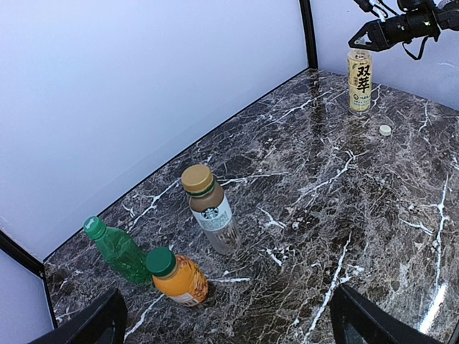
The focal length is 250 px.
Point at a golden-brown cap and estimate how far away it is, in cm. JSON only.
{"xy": [196, 177], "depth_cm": 30.5}
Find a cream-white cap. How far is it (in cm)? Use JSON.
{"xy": [384, 129], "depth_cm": 50.3}
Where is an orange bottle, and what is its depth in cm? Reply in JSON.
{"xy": [179, 279], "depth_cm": 30.0}
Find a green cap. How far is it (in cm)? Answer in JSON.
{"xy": [161, 261], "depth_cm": 29.1}
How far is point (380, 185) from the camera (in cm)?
41.3
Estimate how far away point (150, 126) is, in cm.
60.4
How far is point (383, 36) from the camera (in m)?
0.369
